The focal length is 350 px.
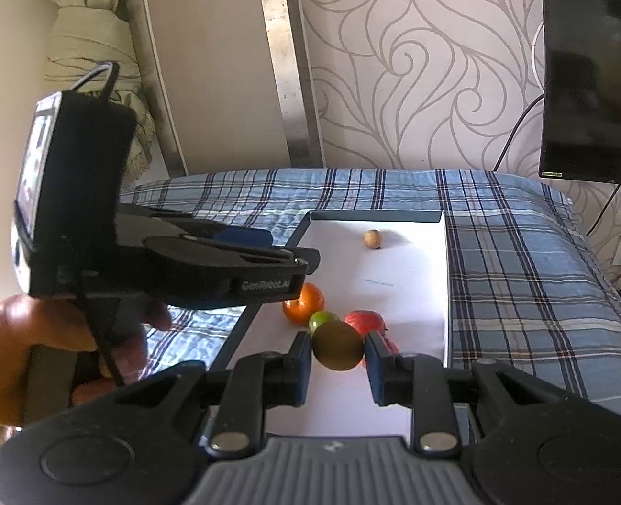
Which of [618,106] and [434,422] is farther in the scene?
[618,106]

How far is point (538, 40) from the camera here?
481mm

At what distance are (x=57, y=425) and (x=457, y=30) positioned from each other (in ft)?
2.40

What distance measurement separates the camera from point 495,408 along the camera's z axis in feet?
0.21

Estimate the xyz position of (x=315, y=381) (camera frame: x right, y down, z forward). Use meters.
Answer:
(0.003, 0.106, 0.277)

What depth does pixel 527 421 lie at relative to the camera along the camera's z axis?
0.175ft

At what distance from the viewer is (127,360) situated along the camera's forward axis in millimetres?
151

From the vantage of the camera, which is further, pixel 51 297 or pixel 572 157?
pixel 572 157

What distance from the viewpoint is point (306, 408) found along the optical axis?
10.13 inches

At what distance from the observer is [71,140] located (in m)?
0.10

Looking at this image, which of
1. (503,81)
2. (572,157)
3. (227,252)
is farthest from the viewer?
(503,81)

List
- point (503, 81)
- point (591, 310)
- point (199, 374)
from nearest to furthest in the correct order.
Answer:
point (199, 374) → point (591, 310) → point (503, 81)

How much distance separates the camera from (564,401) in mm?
57

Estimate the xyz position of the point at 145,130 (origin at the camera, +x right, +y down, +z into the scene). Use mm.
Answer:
(-394, -285, 740)

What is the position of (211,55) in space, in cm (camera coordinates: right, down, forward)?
(-21.4, -41.3, 64.6)

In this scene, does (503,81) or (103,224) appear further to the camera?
(503,81)

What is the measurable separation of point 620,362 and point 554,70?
493 millimetres

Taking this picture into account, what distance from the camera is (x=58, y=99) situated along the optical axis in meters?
0.09

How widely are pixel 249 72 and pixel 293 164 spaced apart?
0.710 ft

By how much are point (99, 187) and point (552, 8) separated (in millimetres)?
659

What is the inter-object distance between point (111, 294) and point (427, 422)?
121 millimetres

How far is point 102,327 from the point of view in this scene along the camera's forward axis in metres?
0.14

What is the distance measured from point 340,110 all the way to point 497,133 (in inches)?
12.98
